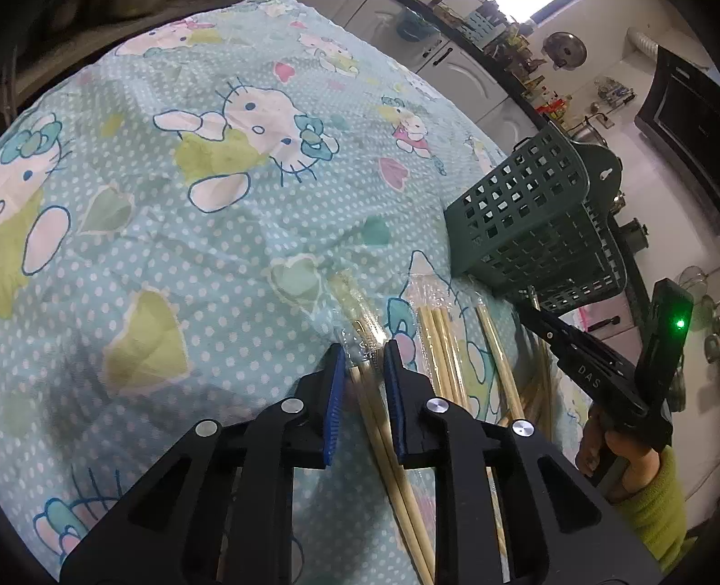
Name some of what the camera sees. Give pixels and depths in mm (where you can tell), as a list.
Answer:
- tablecloth (177, 224): 95 mm
- yellow-green sleeve (655, 502)

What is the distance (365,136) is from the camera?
19.8 centimetres

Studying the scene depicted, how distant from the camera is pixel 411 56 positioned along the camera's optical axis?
913 millimetres

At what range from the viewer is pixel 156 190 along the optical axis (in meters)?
0.092

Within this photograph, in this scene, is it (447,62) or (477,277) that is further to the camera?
(447,62)

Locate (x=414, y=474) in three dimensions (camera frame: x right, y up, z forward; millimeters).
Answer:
(27, -89, 114)

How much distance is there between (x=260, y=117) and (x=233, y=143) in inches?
1.38

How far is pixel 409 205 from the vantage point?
192mm

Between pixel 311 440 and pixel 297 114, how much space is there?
0.629 ft

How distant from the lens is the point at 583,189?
0.114m

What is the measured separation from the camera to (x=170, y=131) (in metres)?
0.103

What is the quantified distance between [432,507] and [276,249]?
0.498ft

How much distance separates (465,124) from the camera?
41.2 cm

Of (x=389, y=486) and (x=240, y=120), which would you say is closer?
(x=389, y=486)

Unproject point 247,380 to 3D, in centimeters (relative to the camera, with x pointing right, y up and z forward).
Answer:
(-4.0, -3.2, 9.2)

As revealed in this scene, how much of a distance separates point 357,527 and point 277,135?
0.685ft

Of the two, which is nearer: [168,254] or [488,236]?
[168,254]

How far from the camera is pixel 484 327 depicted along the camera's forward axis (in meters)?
0.189
